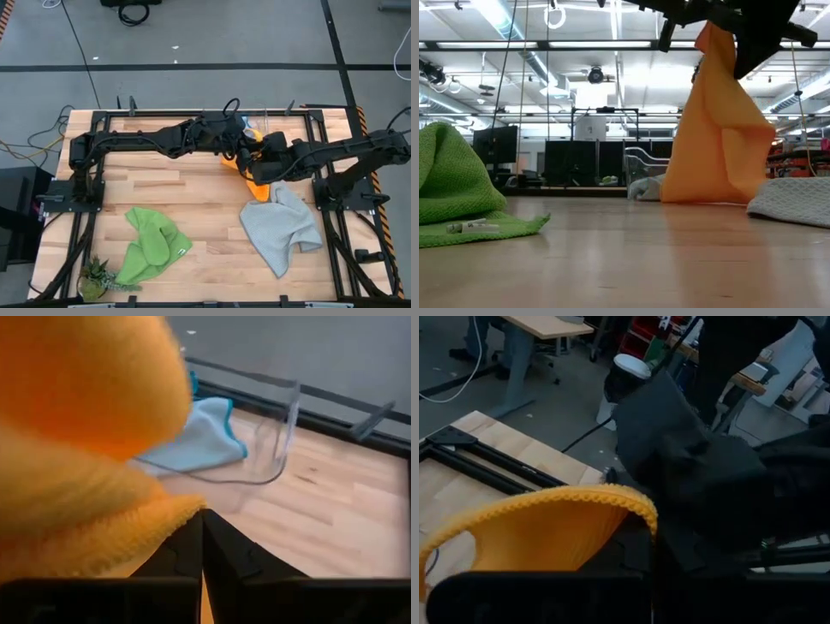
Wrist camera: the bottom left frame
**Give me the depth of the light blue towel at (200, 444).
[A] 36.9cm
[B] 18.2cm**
[A]

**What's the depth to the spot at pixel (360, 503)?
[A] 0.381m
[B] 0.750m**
[A]

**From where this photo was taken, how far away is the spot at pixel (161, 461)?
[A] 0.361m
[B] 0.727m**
[A]

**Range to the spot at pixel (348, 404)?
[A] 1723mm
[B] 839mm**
[A]

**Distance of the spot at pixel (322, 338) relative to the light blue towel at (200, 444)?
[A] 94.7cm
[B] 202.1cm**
[B]

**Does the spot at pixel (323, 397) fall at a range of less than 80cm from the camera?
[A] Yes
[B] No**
[B]

